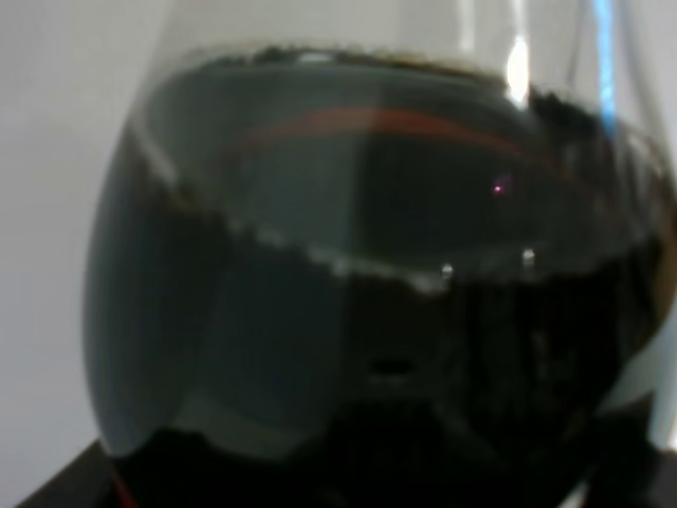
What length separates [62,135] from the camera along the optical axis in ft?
1.066

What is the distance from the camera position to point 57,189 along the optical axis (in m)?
0.317

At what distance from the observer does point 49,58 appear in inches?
12.99

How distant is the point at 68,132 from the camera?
326 mm

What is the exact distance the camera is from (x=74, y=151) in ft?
1.066

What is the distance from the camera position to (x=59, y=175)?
31.9 centimetres
